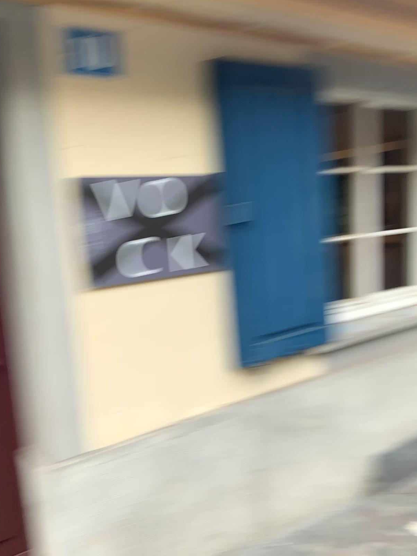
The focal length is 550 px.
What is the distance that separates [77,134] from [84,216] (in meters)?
0.28

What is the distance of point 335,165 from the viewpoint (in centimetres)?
305

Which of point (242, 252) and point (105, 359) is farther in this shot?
point (242, 252)

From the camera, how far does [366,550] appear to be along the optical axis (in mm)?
2441

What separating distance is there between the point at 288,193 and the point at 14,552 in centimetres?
184

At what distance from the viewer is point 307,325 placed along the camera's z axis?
2581mm

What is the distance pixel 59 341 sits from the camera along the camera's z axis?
1894mm

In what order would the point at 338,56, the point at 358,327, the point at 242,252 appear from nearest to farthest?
the point at 242,252, the point at 338,56, the point at 358,327

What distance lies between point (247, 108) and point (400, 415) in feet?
6.45

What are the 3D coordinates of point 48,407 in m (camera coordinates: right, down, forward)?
(-0.55, 0.44, 1.89)

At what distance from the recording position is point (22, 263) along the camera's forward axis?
182cm

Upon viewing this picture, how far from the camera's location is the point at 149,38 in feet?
6.80

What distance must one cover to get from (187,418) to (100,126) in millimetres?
1172

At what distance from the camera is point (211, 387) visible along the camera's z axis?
90.8 inches

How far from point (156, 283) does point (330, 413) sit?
1221 mm

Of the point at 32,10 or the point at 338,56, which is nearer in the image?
the point at 32,10

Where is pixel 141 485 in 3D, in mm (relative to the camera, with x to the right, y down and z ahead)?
(-255, 793, 2091)

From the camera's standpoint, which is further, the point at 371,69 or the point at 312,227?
the point at 371,69

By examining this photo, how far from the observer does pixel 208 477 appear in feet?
7.50

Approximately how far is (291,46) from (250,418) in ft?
5.50

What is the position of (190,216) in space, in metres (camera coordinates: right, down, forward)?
(-0.07, -0.24, 2.19)

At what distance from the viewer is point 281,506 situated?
2.57m

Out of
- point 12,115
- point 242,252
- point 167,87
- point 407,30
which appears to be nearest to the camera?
point 12,115
